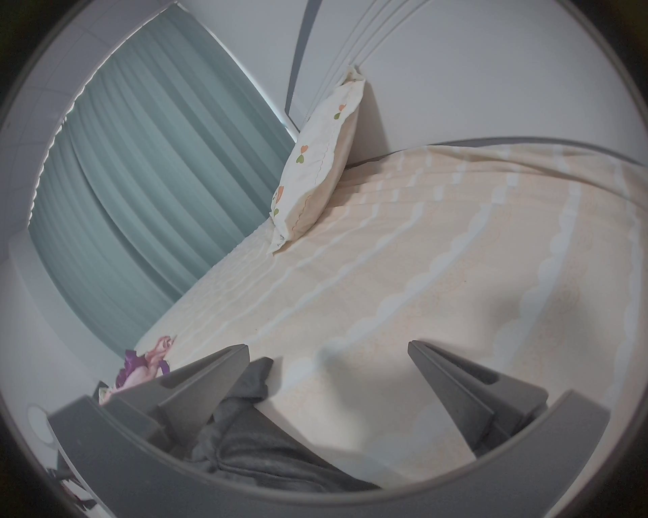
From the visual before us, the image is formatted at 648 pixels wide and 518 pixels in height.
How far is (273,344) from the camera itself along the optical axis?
158 millimetres

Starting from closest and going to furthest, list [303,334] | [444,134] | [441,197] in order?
[303,334] → [441,197] → [444,134]

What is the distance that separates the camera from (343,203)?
362mm

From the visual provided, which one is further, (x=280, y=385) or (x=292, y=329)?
(x=292, y=329)

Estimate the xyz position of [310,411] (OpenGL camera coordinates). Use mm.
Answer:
(-8, -98, -90)

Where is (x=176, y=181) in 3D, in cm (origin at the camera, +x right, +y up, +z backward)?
(-107.3, 56.3, -97.4)

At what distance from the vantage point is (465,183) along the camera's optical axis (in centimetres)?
16.4

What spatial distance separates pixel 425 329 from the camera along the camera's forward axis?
0.312 feet

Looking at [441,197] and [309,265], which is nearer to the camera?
[441,197]

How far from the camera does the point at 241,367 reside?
0.270 feet

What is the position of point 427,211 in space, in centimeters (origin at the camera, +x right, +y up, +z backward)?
(11.8, 5.3, -17.5)

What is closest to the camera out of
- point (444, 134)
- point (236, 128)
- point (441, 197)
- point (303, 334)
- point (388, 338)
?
point (388, 338)

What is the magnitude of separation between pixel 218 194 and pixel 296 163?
42.38 inches

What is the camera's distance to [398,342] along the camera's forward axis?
99 millimetres

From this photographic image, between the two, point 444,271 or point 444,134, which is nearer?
point 444,271

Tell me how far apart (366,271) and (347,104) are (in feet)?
1.15

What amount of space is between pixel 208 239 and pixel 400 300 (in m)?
1.45

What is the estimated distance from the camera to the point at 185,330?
376 millimetres

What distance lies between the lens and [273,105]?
3.075 feet

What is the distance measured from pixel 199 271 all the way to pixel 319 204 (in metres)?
1.38

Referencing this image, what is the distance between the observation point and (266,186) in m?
1.23

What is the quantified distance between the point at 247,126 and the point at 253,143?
0.14m

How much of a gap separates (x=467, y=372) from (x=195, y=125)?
5.260 ft
